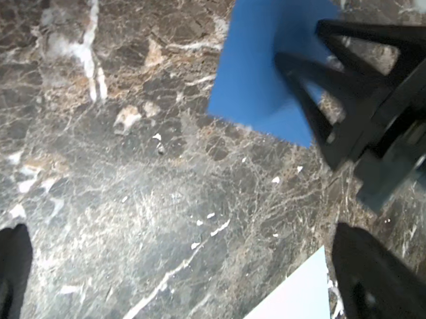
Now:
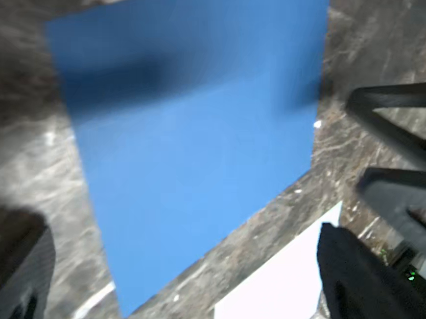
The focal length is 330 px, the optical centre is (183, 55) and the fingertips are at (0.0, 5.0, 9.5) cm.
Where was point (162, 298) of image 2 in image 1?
out of view
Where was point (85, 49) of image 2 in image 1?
[116, 147]
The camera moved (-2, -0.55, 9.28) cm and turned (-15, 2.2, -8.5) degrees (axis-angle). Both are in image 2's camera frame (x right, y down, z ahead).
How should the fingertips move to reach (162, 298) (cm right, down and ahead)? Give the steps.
Match in image 1: out of view, so can't triangulate
Estimated depth ≈ 14.3 cm
Right of the camera ≈ -0.9 cm
Down from the camera ≈ 9.9 cm
Offset = (right, down, depth) - fingertips = (-0.9, 9.9, 14.3) - (0.0, 5.0, 9.5) = (-0.9, 4.9, 4.8) cm
Between the fingers? no
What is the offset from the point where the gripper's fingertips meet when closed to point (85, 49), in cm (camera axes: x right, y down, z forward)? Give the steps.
Match in image 1: (116, 147)
Lens distortion: small
Corrected for the turn = (116, 147) rotated by (15, -2.2, 8.5) degrees = (99, 48)
Disparity in x = 99 - 85 = 14 px
Pixels from centre = 99 - 183 = -84 px
Depth = (focal length * move right - pixels from centre * move ahead) / disparity = (330 * (-2) - (-84) * 9.28) / 14 = (-660 - (-779.52)) / 14 = 119.52 / 14 = 8.5 cm
Right of the camera = (x - centre x) * depth / focal length = (85 - 183) * 8.5 / 330 = -2.5 cm
Down from the camera = (y - centre y) * depth / focal length = (49 - 55) * 8.5 / 330 = -0.2 cm
Offset = (right, down, depth) - fingertips = (-2.5, -0.2, 8.5) - (0.0, 5.0, 9.5) = (-2.5, -5.2, -1.0) cm
Between the fingers? no
